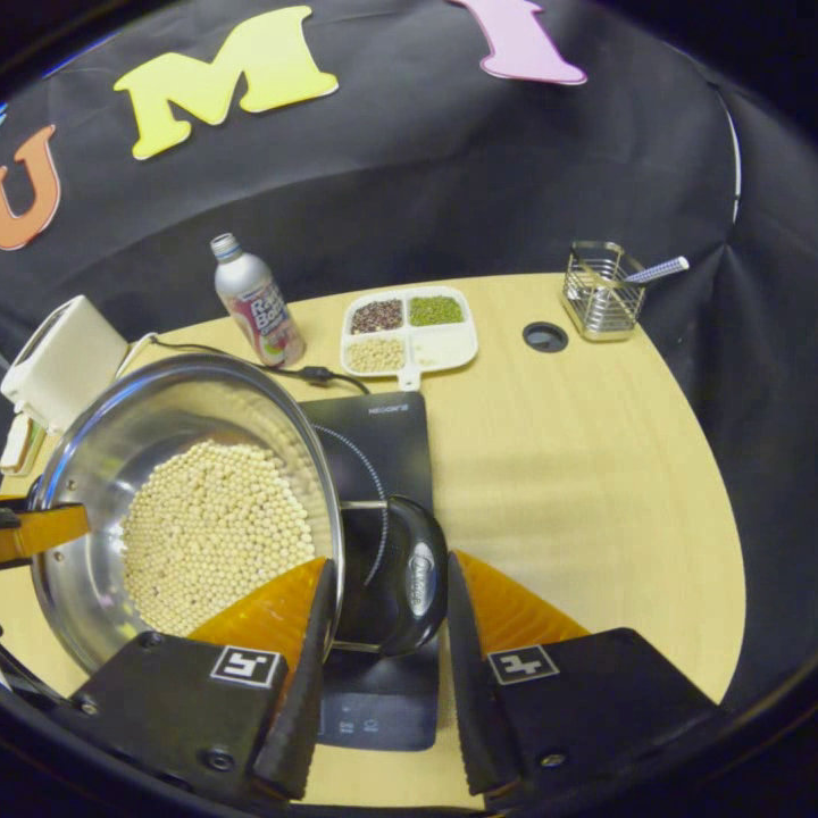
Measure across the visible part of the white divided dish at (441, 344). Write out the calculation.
Actual span ≈ 15.7 cm
Edge pixels: (341, 347), (475, 331)
Apparent span = sqrt((475 - 341)^2 + (347 - 331)^2) = 135 px
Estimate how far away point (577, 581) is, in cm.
22.5
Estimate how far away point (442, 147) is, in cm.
39.1
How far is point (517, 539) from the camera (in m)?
0.259
